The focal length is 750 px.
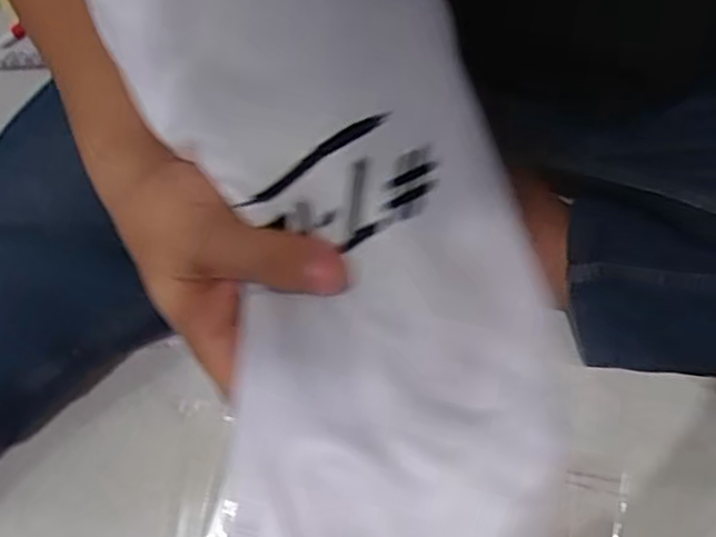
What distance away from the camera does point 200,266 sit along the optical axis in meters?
0.288

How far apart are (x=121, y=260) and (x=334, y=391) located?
0.259 m

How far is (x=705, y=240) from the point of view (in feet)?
1.605

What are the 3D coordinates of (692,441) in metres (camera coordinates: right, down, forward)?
(0.250, 0.131, 0.554)

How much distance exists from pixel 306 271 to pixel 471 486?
0.334ft

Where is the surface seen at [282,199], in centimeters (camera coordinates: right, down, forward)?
(-2.8, -2.5, 28.6)

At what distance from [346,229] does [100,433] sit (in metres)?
0.346

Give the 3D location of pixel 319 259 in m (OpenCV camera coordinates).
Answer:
(-0.015, -0.003, 0.292)

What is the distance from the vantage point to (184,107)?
295 mm

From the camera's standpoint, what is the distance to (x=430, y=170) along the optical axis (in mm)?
280

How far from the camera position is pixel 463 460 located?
0.846 feet

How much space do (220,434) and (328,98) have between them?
337mm

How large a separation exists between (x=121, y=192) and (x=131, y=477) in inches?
11.35

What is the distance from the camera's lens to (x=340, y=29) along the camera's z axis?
11.16 inches

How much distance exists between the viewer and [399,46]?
0.956ft

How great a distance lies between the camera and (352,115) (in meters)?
0.276

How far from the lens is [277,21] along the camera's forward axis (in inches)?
11.17
